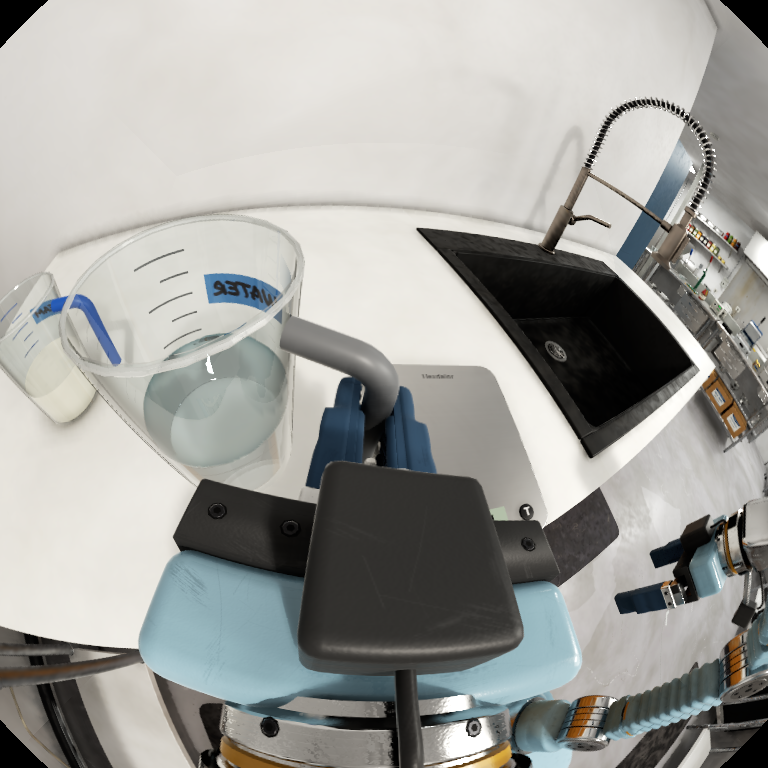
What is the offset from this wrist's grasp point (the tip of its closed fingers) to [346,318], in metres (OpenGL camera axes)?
(-0.046, 0.102, -0.263)

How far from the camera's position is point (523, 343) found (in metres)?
0.463

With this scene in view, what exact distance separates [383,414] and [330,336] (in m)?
0.040

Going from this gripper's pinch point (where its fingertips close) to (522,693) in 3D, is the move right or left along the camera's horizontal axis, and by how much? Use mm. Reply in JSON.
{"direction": "right", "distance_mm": 34}

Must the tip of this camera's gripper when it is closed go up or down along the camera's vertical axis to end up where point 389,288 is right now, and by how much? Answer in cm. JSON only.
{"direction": "up", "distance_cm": 16.7}

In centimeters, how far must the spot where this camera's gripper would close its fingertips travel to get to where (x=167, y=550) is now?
23.3

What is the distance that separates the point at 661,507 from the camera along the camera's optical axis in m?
1.378

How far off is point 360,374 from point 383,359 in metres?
0.010

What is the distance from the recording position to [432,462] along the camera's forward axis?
10.7 cm

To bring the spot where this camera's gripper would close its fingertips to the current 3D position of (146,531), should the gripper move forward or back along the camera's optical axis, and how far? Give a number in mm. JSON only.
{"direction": "forward", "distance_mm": 41}

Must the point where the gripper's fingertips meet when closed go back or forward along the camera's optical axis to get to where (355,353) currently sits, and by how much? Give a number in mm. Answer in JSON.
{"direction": "back", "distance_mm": 51}

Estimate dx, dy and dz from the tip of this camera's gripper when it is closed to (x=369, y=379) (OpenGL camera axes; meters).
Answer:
(0.001, 0.012, 0.047)

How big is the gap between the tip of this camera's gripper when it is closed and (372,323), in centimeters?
28.3

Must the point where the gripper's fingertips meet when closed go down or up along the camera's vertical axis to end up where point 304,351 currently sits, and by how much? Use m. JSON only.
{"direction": "up", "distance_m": 0.022}

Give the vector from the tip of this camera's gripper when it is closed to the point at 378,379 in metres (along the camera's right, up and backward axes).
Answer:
(0.005, 0.012, 0.047)

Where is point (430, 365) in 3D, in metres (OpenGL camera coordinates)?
(0.057, 0.023, -0.371)

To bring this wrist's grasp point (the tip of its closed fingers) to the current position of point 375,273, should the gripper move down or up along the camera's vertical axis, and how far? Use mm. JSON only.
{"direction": "up", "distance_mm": 202}

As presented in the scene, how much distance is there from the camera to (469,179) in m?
0.733

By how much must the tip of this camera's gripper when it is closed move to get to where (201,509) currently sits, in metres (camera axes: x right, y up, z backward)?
(-0.035, -0.018, 0.100)
